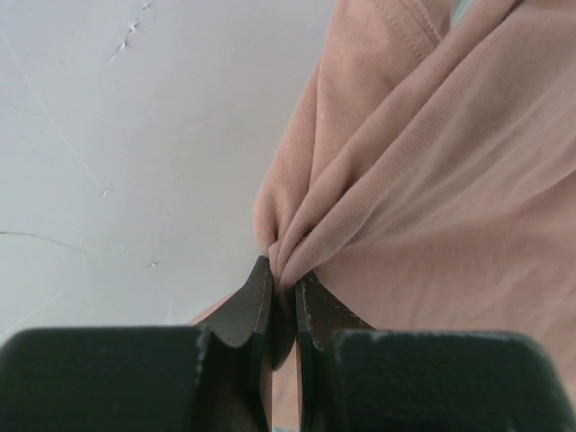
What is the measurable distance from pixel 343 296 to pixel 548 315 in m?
0.14

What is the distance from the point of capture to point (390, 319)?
0.19 meters

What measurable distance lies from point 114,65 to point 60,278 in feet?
0.55

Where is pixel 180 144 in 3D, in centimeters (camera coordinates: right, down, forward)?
(-8.5, -6.0, 27.3)

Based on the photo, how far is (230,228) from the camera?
14.06 inches

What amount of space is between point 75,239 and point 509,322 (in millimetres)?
305

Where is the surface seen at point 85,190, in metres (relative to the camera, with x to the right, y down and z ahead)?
(-0.145, -0.022, 0.247)

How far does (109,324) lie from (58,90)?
0.709ft

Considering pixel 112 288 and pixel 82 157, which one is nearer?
pixel 82 157

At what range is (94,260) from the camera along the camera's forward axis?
28.3 cm

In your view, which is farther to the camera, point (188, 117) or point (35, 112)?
point (188, 117)

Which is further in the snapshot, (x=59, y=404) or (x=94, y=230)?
(x=94, y=230)

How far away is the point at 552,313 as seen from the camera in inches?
8.55

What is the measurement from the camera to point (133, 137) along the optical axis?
0.25 metres

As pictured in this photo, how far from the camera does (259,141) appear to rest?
12.49 inches

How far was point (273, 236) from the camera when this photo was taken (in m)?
0.13

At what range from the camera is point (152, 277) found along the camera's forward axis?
1.085 ft

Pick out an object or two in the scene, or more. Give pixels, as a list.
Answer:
- pink t-shirt [423, 180]
